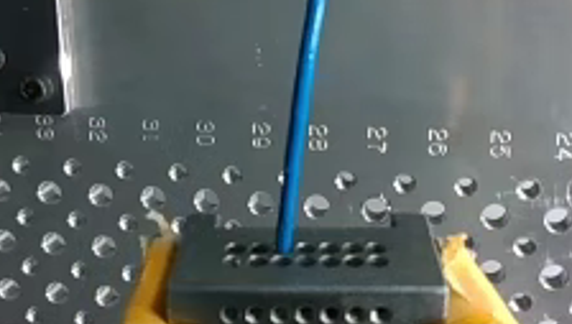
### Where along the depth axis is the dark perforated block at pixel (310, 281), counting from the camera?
4.5 inches

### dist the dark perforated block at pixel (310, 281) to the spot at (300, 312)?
0.2 inches

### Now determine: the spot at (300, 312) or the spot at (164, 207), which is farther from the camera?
the spot at (164, 207)

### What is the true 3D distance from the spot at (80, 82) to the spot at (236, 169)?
2.5 inches

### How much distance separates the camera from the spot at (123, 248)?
11.2 inches

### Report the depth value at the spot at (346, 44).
9.9 inches

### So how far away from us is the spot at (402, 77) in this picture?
9.9 inches

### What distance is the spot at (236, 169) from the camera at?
10.6 inches

